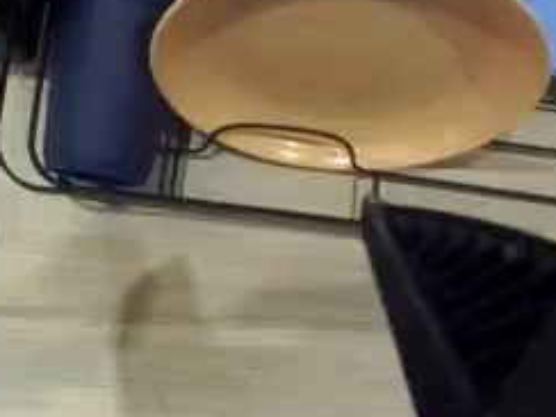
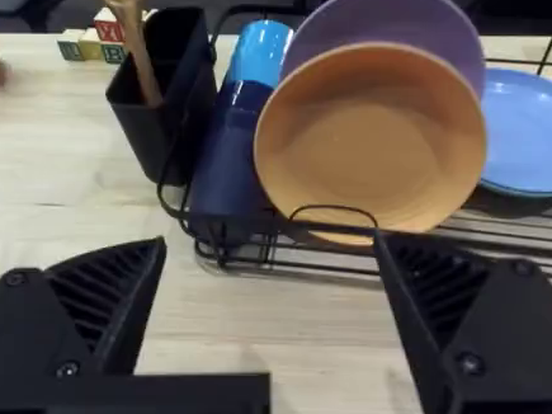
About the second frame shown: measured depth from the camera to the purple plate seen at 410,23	385 mm.
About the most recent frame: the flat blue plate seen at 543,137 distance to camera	476 mm.
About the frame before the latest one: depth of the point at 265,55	401 mm.
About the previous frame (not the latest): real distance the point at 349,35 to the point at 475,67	61 mm.
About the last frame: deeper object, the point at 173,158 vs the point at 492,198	The point at 492,198.
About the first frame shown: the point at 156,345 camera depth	452 mm.
